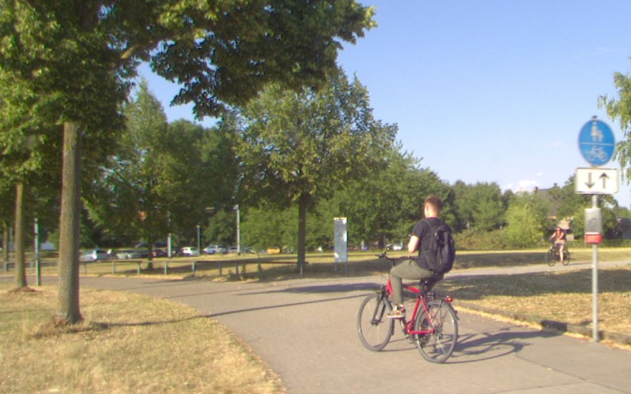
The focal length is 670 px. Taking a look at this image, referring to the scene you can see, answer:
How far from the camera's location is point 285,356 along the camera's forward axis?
850 centimetres

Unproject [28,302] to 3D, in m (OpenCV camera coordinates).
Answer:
(-7.16, 2.63, 18.66)

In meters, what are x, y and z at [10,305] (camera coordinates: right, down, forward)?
(-7.35, 2.61, 18.09)

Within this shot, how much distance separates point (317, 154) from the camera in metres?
23.4

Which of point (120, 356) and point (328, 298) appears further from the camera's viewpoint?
point (328, 298)

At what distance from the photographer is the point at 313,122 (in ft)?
83.6

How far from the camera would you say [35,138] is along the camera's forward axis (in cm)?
1323

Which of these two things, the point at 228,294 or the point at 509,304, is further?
the point at 228,294

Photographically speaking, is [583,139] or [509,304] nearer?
[583,139]

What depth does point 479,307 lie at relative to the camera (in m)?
11.7

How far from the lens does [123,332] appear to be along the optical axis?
1144 centimetres

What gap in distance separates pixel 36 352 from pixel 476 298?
27.1ft

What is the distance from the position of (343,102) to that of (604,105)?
559 inches

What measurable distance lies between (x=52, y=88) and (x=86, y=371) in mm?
3953

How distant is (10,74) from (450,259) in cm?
580

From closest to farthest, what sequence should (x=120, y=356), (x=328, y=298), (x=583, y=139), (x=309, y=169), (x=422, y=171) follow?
(x=583, y=139), (x=120, y=356), (x=328, y=298), (x=309, y=169), (x=422, y=171)

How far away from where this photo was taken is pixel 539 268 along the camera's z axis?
89.0 feet

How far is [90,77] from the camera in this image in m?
10.1

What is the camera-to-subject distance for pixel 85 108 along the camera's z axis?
10.4 m

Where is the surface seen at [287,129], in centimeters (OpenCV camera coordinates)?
(-82, -211, 2264)

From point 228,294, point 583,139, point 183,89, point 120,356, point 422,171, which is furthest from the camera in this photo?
point 422,171

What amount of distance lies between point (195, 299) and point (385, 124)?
11086 millimetres

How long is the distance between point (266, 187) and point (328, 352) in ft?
64.3
